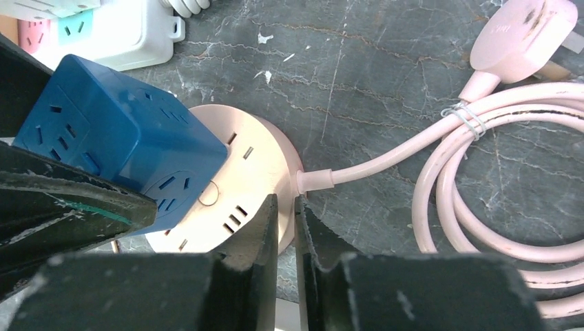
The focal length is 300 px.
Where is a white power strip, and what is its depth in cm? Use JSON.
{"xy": [122, 34], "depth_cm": 18.9}
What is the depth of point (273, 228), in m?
0.111
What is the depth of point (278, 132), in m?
0.169
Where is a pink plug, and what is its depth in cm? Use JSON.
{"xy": [526, 31], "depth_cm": 12.5}
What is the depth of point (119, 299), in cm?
3.1
